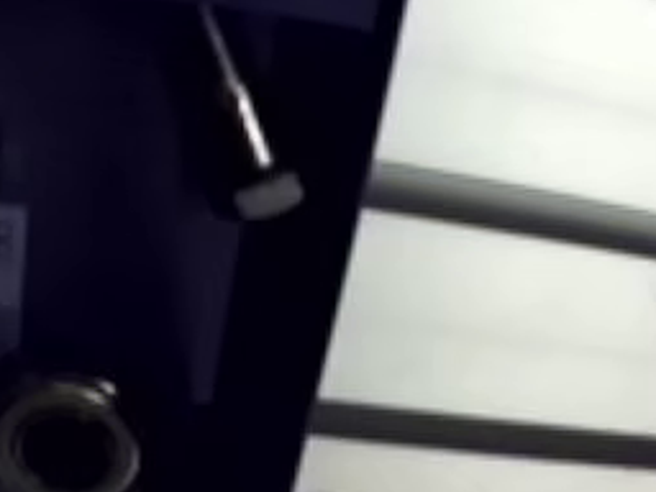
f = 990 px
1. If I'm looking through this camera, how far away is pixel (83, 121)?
Roughly 0.154 meters.
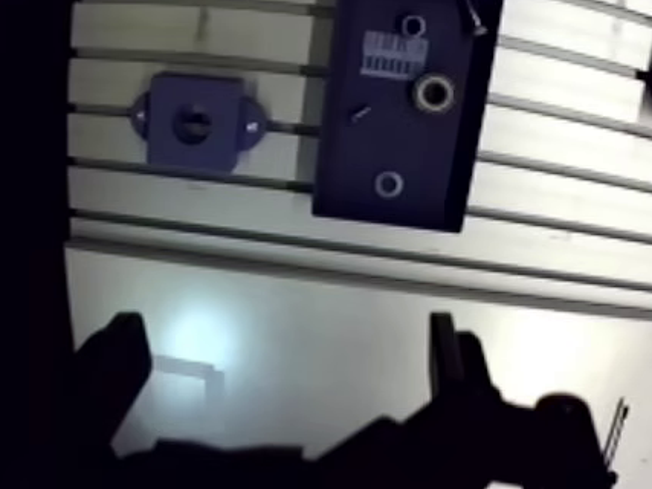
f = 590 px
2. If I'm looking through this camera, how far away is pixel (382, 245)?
Roughly 0.518 meters.
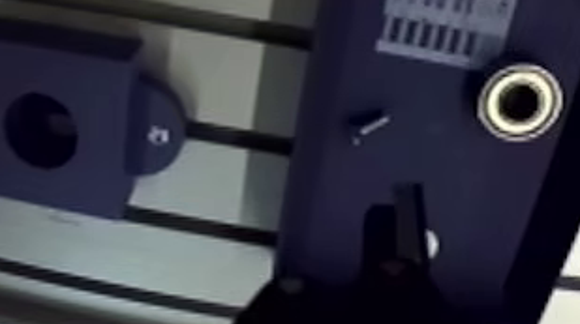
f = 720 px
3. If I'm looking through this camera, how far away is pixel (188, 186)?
Roughly 0.327 meters.
